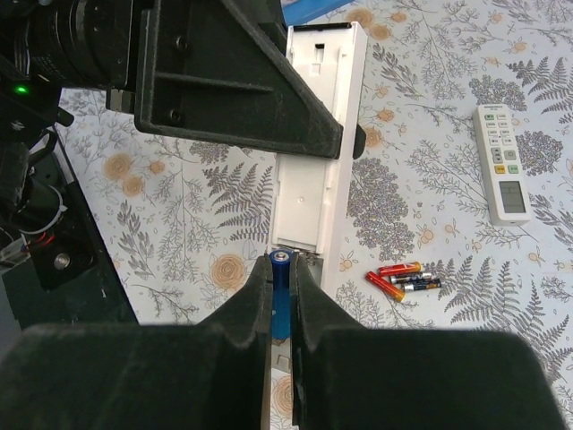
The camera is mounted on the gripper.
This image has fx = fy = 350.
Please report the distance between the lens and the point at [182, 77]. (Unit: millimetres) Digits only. 144
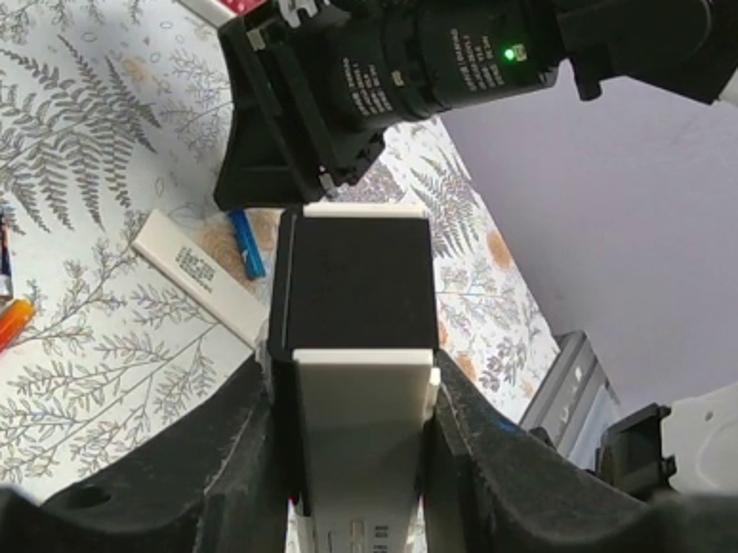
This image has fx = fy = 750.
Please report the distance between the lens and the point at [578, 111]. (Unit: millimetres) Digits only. 731
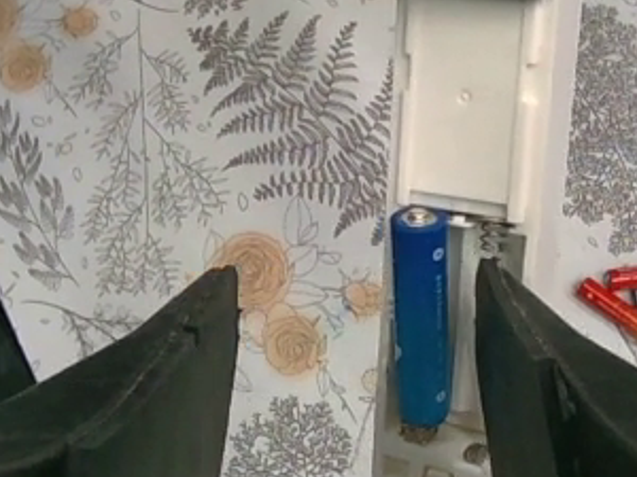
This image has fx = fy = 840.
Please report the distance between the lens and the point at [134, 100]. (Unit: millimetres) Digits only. 438
